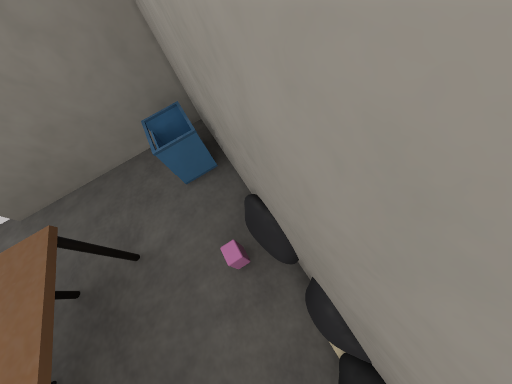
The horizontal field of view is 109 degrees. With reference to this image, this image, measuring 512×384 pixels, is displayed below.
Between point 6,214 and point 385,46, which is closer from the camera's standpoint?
point 385,46

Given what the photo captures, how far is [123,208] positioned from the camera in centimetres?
216.5

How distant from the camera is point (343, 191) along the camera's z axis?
250 millimetres

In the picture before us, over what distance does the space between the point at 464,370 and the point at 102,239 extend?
2.660m

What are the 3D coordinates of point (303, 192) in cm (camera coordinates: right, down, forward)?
(10.4, 0.1, 40.4)

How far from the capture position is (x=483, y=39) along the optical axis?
0.257 ft

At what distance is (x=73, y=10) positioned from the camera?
1.454 meters

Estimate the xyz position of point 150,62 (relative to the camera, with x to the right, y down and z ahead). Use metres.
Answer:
(-1.100, -1.350, 1.919)

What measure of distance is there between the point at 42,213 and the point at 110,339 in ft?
6.658

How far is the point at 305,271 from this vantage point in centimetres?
140.7

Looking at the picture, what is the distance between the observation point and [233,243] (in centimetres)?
141.7

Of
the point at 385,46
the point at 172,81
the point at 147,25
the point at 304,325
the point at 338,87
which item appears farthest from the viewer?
the point at 172,81

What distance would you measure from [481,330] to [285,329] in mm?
1451

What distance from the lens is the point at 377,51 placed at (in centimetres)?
11.7

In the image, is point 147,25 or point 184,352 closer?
point 184,352

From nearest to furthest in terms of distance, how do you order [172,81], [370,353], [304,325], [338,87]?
[338,87]
[370,353]
[304,325]
[172,81]

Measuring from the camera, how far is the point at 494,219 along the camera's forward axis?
0.365ft

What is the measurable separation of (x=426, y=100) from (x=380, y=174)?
0.251 ft

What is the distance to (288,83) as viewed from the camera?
8.83 inches

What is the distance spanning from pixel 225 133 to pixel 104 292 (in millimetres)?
1914

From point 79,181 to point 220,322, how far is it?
2.560 metres

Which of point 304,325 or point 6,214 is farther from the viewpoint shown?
point 6,214

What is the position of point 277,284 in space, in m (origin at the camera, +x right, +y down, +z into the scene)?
(0.173, 0.742, 1.477)
